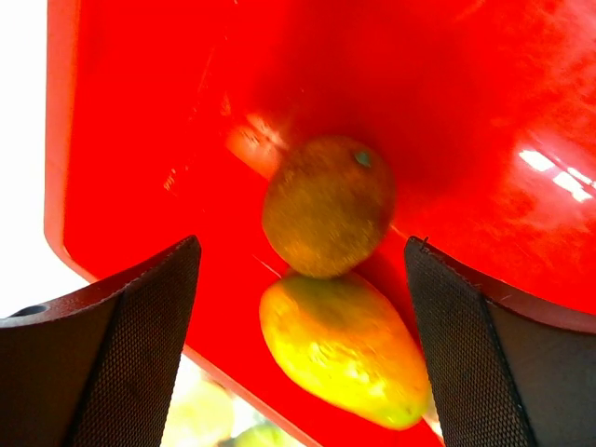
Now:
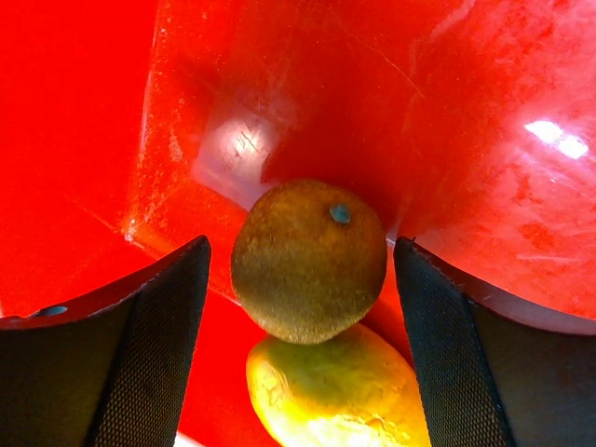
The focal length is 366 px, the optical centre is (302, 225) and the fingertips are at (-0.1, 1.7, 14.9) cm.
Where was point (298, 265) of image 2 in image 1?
[325, 194]
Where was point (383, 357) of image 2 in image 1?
[380, 302]
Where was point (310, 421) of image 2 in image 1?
[313, 342]
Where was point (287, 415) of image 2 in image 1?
[293, 337]
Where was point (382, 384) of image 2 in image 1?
[378, 322]
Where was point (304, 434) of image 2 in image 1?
[306, 354]
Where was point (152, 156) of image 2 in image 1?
[204, 111]
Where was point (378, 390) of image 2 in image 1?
[374, 326]
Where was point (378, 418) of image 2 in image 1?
[371, 349]
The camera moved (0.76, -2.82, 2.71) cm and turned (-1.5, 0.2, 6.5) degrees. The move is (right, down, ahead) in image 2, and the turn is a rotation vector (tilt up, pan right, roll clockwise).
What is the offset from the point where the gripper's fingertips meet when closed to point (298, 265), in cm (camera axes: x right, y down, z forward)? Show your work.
Same point in image 1: (325, 194)
Lens distortion: small
With the camera's turn undone = (325, 194) rotated by (1.5, -0.2, -6.5) degrees = (320, 182)
Shift in y = 182 - 265 = -83 px
Pixels from centre = 182 - 225 = -43 px
Depth = (focal length * move down - pixels from centre * move ahead) / shift = (366 * (-2.82) - (-43) * 2.71) / (-83) = (-1032.12 - (-116.53)) / (-83) = -915.59 / (-83) = 11.0 cm
Right of the camera = (x - centre x) * depth / focal length = (298 - 302) * 11.0 / 366 = -0.1 cm
Down from the camera = (y - centre y) * depth / focal length = (265 - 225) * 11.0 / 366 = 1.2 cm
From the fingertips = (right, down, depth) - fingertips = (-0.1, 1.2, 11.0) - (-0.1, 1.7, 14.9) = (0.0, -0.5, -3.9) cm
Is that point where the fingertips would close? no
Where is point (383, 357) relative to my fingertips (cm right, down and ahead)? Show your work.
Same point in image 1: (380, 302)
Lens distortion: small
With the camera's turn undone = (380, 302) rotated by (1.5, -0.2, -6.5) degrees = (386, 283)
Shift in y = 283 - 357 = -74 px
Pixels from centre = 283 - 225 = 58 px
Depth = (focal length * move down - pixels from centre * move ahead) / shift = (366 * (-2.82) - 58 * 2.71) / (-74) = (-1032.12 - 157.18) / (-74) = -1189.3 / (-74) = 16.1 cm
Right of the camera = (x - centre x) * depth / focal length = (383 - 302) * 16.1 / 366 = 3.6 cm
Down from the camera = (y - centre y) * depth / focal length = (357 - 225) * 16.1 / 366 = 5.8 cm
From the fingertips = (right, down, depth) - fingertips = (3.6, 5.8, 16.1) - (-0.1, 1.7, 14.9) = (3.7, 4.1, 1.2) cm
Is that point where the fingertips would close? no
